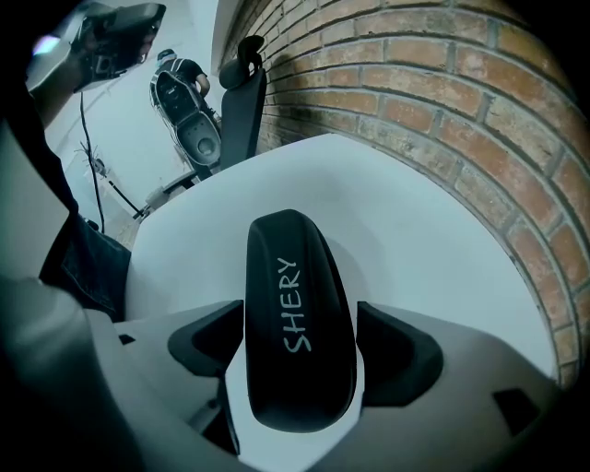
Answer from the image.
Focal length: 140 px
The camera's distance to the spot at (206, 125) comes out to 844 millimeters.
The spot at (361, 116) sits 253 millimeters from the camera.
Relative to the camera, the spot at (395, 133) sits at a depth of 209 millimeters.
